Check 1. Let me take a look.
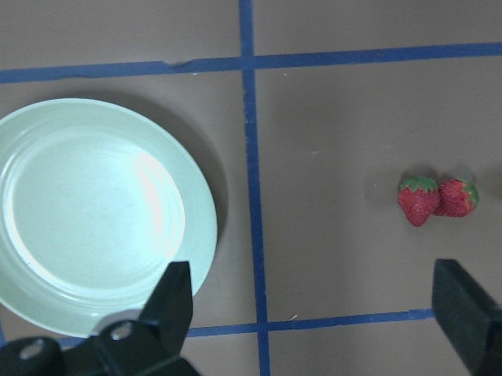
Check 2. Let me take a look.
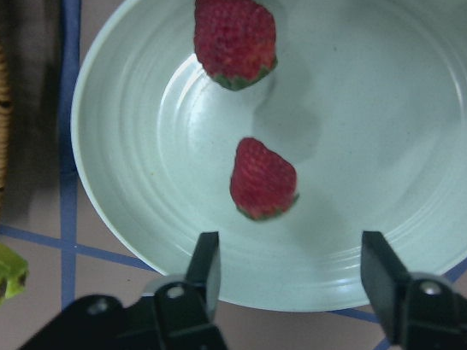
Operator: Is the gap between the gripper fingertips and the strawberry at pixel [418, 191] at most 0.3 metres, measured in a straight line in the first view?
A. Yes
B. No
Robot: A
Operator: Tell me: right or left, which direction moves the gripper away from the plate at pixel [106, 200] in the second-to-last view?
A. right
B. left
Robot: A
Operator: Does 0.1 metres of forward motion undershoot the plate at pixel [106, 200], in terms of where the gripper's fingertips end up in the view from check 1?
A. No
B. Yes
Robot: B
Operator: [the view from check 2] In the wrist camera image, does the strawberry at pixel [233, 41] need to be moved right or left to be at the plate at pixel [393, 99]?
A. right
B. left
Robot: A
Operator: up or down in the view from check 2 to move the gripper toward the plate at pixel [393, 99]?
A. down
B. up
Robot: B
